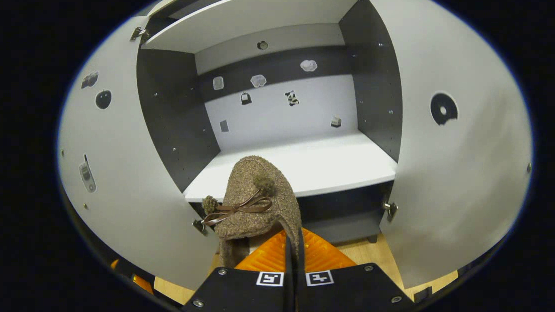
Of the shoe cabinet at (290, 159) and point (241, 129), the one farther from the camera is point (241, 129).
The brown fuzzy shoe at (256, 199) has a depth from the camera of 14.1 cm.
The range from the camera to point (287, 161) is 39.8 cm.
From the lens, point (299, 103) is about 48.9 cm away.
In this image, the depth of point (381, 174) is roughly 26.6 cm.
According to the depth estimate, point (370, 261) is 34.1 cm from the camera.
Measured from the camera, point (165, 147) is 32.0 cm away.
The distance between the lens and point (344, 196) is 50.9 cm.
